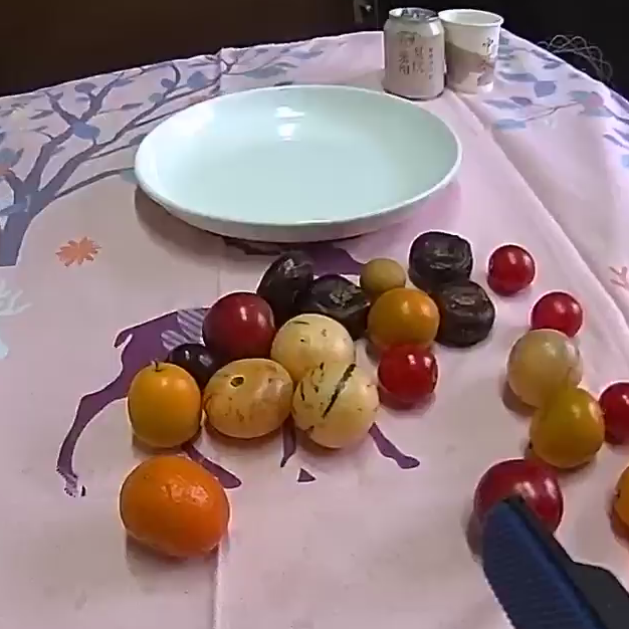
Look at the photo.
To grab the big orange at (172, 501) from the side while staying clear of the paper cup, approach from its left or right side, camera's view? Left.
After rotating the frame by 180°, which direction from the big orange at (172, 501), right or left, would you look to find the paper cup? Left.
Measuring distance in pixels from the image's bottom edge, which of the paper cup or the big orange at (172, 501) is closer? The big orange.
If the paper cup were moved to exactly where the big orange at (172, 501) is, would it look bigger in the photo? Yes.
